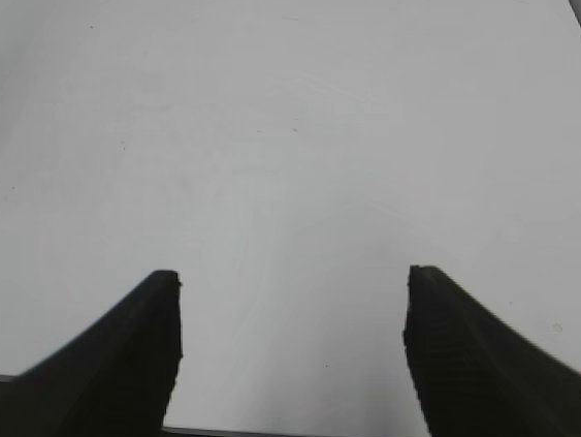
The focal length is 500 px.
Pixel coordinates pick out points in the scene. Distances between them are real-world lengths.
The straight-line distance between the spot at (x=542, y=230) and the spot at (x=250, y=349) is 0.235 m.
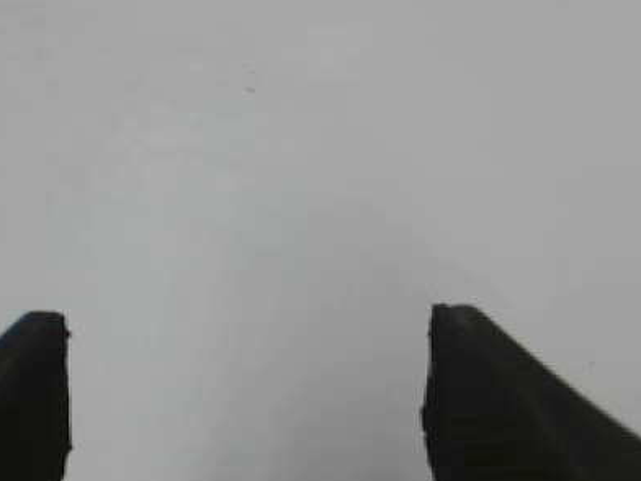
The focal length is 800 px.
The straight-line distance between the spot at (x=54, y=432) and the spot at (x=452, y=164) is 0.336 m.
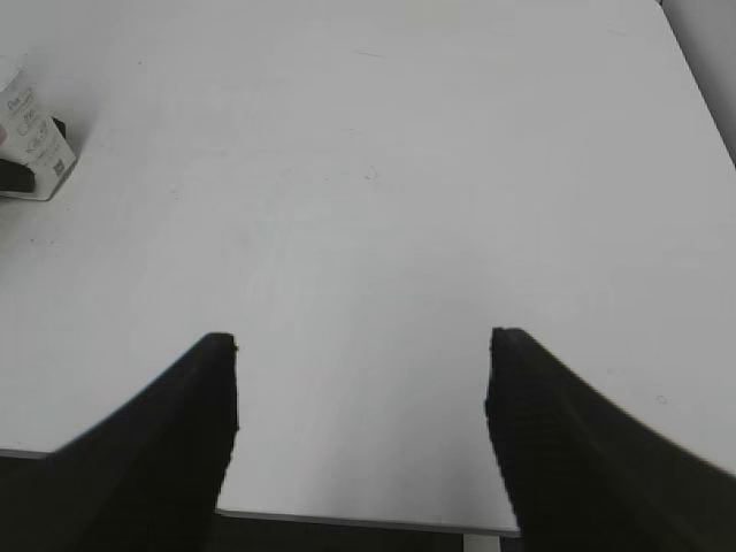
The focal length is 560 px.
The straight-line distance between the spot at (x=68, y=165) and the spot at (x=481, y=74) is 0.361 m.
